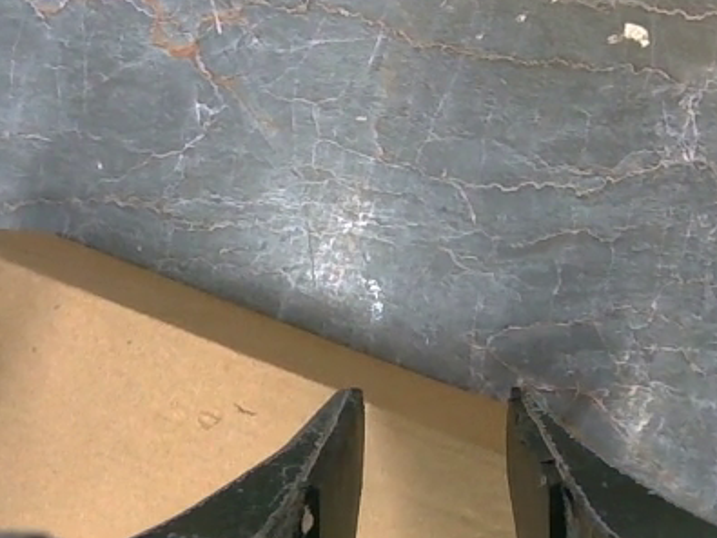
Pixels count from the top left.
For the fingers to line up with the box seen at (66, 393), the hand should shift 9 centimeters left.
